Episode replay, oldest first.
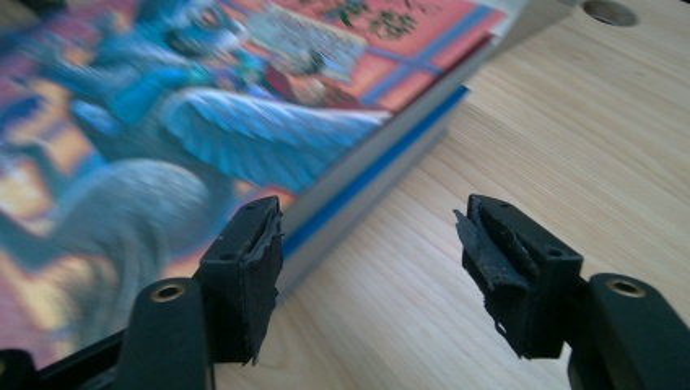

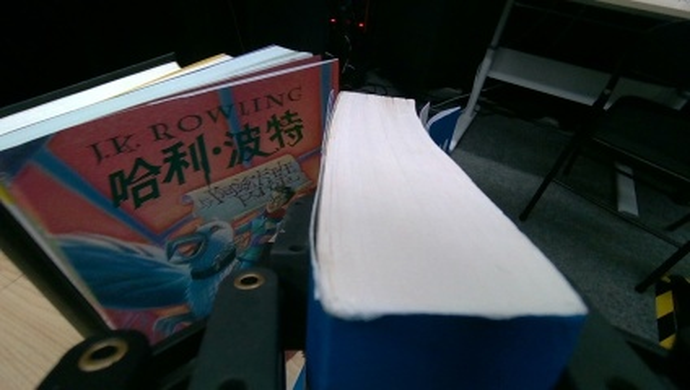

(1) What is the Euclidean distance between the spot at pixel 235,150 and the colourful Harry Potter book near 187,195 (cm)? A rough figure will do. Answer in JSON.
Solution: {"result_cm": 4}
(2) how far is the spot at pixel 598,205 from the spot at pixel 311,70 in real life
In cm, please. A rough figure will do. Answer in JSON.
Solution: {"result_cm": 155}
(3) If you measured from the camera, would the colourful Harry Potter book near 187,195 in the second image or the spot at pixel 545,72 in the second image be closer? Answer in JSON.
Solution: {"result": "colourful Harry Potter book near 187,195 in the second image"}
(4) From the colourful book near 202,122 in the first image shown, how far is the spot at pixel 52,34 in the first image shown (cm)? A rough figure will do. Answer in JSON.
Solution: {"result_cm": 10}
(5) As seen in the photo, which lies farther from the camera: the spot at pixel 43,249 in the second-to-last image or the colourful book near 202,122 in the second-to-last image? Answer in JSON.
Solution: {"result": "colourful book near 202,122 in the second-to-last image"}
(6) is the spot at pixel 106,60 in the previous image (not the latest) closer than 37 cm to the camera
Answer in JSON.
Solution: {"result": true}
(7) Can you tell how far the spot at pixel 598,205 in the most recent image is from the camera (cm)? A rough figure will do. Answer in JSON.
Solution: {"result_cm": 138}
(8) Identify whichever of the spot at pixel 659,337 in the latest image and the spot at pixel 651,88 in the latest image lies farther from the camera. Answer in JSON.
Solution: {"result": "spot at pixel 651,88 in the latest image"}
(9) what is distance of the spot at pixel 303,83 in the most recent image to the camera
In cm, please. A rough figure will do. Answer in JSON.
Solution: {"result_cm": 21}
